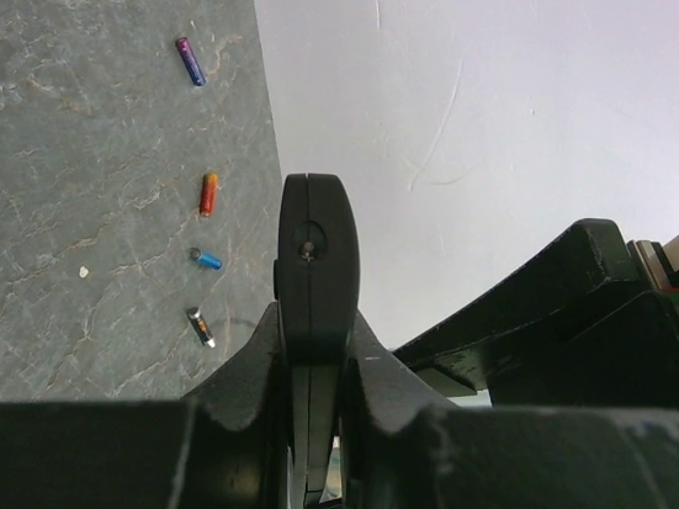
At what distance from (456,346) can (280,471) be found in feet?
0.283

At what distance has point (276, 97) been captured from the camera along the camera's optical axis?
27.99 inches

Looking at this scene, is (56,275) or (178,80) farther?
(178,80)

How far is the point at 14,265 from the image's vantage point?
8.76 inches

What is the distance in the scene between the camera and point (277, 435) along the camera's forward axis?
0.291 feet

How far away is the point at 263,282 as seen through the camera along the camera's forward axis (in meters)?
0.580

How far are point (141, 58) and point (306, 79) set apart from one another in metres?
0.382

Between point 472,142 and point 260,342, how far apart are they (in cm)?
66.0

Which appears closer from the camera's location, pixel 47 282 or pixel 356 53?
pixel 47 282

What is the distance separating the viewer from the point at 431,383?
0.182m

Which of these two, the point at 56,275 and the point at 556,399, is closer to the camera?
the point at 556,399

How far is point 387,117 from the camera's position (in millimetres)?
710

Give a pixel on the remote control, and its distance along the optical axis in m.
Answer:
(316, 266), 0.083 m

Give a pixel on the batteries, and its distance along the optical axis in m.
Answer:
(208, 192), 0.433 m

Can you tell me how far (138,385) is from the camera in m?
0.312

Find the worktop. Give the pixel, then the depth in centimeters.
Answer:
[47,205], 24.7 centimeters

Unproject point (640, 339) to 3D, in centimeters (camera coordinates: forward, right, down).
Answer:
(13.1, 8.1, 2.3)

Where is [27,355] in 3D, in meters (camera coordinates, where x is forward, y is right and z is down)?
(0.225, -0.149, 0.048)

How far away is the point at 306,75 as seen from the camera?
27.65 inches
